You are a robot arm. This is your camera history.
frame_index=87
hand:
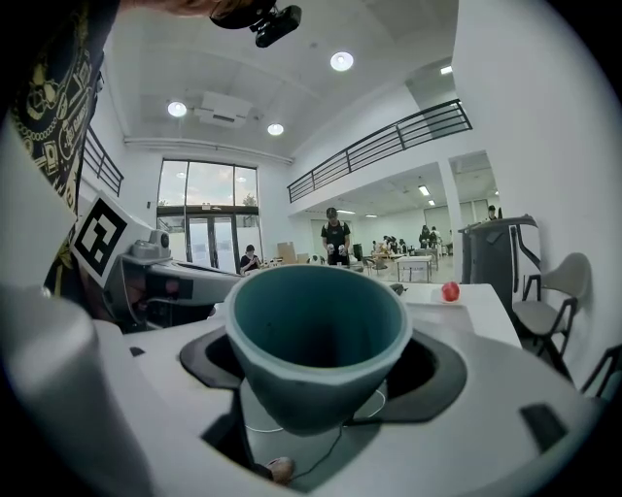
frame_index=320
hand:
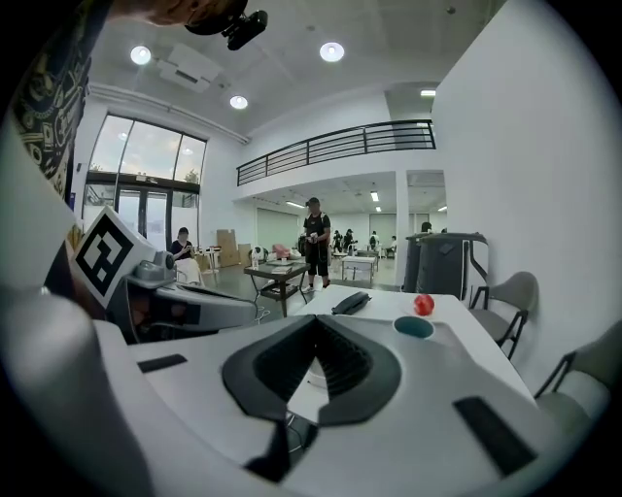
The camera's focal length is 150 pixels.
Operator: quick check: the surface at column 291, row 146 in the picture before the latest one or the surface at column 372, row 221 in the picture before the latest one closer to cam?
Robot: surface at column 291, row 146 in the picture before the latest one
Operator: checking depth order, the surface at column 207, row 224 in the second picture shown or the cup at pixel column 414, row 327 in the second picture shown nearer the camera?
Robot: cup at pixel column 414, row 327 in the second picture shown
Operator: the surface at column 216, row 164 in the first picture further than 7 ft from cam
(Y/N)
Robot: Y
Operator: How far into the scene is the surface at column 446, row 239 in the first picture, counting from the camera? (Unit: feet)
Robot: 15.5
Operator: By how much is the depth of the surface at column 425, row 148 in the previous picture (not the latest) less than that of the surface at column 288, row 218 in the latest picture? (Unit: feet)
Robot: 16.2
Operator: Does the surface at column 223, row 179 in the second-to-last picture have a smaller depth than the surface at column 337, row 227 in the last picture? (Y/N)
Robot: Y
